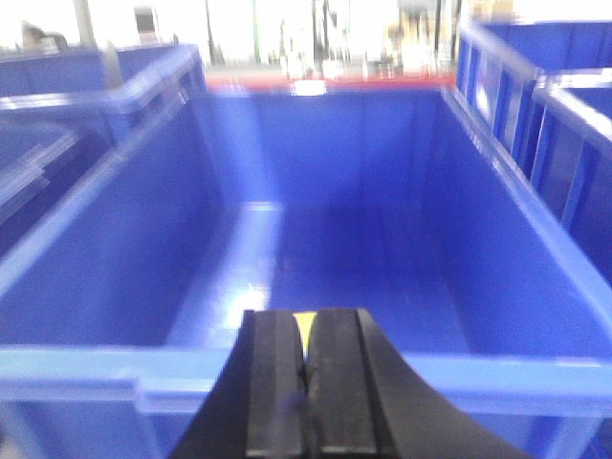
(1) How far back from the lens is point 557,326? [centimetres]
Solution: 28.4 cm
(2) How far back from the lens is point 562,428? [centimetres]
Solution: 22.3 cm
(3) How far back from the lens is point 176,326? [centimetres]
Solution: 47.6 cm
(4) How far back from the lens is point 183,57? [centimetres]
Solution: 69.6 cm
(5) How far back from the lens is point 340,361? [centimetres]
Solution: 9.2 cm
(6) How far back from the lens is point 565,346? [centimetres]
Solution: 27.3 cm
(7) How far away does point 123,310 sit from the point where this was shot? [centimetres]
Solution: 40.9 cm
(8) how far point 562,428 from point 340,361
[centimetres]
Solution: 18.8 cm
